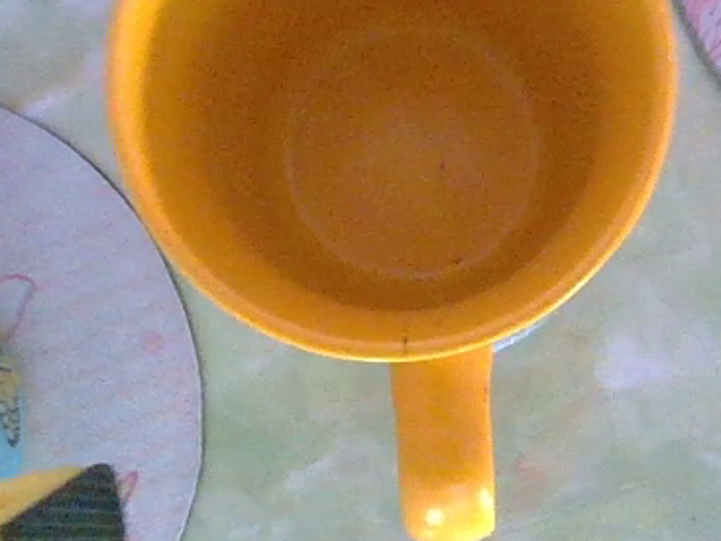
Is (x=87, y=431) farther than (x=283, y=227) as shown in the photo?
Yes

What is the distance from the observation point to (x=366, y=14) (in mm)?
186

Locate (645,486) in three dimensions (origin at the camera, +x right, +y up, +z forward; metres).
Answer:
(0.077, -0.058, 0.206)

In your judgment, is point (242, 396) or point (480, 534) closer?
point (480, 534)

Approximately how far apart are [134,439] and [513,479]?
0.10m

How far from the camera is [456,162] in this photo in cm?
20.1

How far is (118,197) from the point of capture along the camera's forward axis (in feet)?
0.71

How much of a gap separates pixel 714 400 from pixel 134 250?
0.16 meters

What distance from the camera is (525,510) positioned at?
0.689 feet

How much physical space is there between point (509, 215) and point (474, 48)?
1.76 inches

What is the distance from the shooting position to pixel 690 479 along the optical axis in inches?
8.08

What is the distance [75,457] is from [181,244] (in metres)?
0.13

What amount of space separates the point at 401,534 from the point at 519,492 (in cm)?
3.4

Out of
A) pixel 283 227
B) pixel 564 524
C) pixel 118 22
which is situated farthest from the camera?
pixel 564 524

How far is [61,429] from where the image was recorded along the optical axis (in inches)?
8.66

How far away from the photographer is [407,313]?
11.9 cm

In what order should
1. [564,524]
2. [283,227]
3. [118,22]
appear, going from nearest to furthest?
[118,22] < [283,227] < [564,524]

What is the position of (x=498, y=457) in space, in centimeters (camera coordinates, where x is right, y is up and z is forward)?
(3.7, -5.0, 21.0)

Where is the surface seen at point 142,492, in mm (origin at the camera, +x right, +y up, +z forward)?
(-58, -59, 218)

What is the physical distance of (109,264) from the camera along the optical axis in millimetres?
218

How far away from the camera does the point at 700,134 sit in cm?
20.2

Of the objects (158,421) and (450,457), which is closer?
(450,457)

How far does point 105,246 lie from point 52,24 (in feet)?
0.21
